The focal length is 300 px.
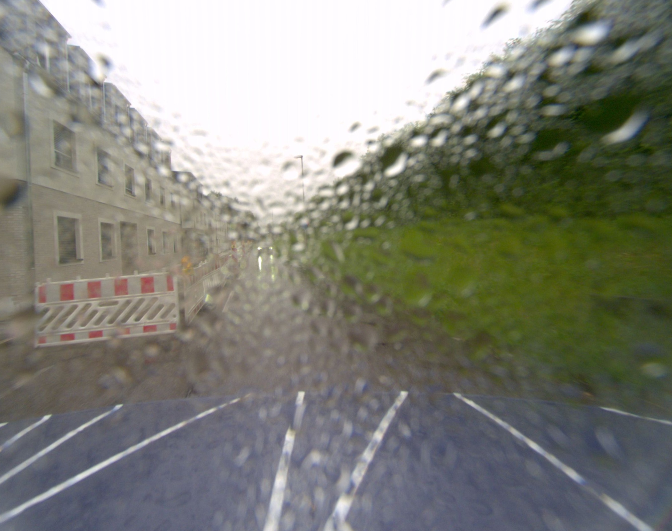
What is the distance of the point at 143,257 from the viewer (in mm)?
14393

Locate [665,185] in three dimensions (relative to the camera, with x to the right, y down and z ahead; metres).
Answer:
(5.56, -1.39, 5.80)

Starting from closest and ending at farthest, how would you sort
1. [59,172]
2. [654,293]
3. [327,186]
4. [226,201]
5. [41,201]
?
[654,293] → [41,201] → [59,172] → [327,186] → [226,201]

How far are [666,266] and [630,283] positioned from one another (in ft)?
1.61

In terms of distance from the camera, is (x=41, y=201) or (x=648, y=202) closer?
(x=648, y=202)

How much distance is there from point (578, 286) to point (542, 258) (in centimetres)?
128

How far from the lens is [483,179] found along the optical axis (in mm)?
9574

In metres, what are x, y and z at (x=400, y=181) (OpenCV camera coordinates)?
(2.72, -3.67, 13.35)

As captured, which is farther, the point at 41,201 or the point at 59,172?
the point at 59,172

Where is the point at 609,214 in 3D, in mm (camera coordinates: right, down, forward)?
(5398, -1063, 6711)

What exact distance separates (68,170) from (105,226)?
2.80m

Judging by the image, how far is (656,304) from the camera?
420 cm

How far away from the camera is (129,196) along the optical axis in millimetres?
12855

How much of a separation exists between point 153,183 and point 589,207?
1874cm

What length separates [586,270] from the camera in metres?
5.35

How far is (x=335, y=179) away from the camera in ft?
87.0

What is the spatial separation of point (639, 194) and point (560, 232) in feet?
4.85

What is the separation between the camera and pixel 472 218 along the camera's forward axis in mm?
10303

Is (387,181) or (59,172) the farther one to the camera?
(387,181)

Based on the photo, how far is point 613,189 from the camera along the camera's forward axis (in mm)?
6510

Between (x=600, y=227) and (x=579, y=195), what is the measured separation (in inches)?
31.3

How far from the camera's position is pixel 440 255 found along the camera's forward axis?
27.7ft

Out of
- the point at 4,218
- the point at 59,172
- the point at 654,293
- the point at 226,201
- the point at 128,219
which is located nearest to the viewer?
the point at 654,293
